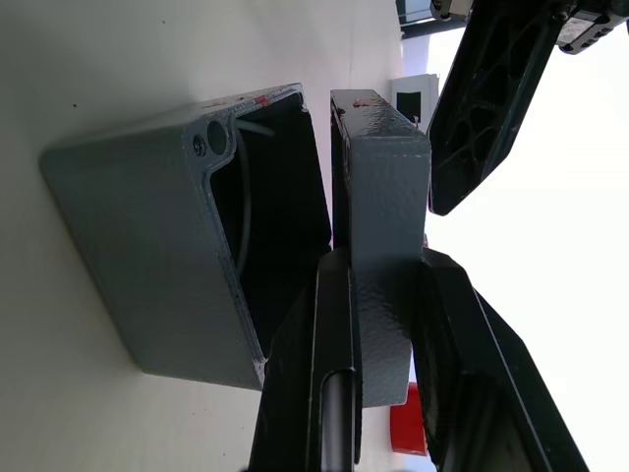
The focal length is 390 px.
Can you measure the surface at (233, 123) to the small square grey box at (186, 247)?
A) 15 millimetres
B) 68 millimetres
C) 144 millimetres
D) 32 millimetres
D)

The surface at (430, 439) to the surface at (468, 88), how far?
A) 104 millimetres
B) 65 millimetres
A)

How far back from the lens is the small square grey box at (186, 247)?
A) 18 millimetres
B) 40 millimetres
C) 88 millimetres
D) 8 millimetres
C)

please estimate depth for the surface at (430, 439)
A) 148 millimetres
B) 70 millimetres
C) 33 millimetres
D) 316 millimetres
B)

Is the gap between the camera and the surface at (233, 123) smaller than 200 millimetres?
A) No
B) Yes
B)

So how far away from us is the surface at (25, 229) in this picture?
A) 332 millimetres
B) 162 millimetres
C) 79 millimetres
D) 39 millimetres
C)

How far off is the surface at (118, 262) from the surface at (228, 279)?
28 millimetres.

